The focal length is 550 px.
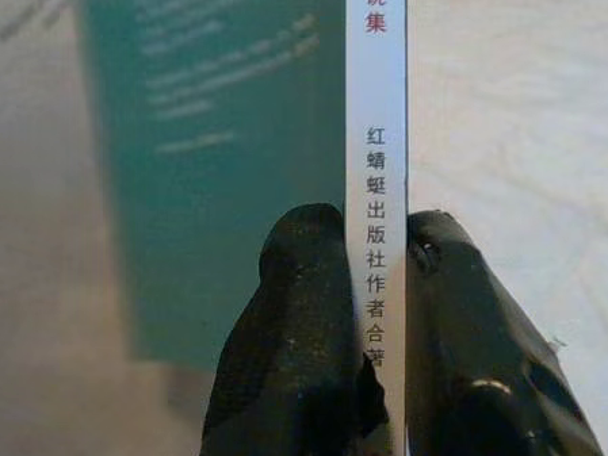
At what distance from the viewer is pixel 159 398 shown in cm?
23.0

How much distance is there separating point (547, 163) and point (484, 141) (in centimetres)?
5.5

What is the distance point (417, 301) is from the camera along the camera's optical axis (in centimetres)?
7.3

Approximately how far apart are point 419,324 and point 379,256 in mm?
12

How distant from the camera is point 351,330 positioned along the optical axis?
0.069 meters

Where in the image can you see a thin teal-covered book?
(226, 68)

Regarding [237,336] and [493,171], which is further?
[493,171]

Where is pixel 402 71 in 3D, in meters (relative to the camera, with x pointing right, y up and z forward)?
(0.014, 0.023, 0.078)

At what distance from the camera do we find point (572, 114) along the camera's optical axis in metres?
0.451

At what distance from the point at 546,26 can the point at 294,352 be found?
1.981 feet

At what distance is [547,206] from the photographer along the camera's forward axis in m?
0.386

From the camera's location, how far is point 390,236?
0.079 meters

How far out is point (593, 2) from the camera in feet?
1.886

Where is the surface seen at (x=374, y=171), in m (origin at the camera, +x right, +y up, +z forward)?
(0.010, 0.008, 0.080)

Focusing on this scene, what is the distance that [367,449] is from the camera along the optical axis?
0.080 m

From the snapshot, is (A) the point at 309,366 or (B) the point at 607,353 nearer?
(A) the point at 309,366
